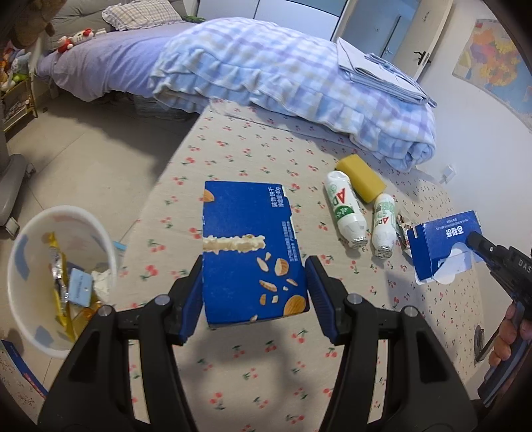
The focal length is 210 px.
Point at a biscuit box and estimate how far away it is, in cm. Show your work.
Pixel: (250, 249)
Edge pixels: (202, 255), (297, 244)
Span in pixels = sqrt((297 - 202)**2 + (255 - 244)**2) = 96 px
Physical span ~ 5.6 cm
Depth = focal length * physical span / span in pixels = 210 * 5.6 / 96 = 12.2 cm
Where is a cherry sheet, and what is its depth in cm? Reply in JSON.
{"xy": [232, 365], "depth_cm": 13.8}
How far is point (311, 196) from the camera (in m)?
0.284
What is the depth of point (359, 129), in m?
0.323
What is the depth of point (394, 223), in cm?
24.8
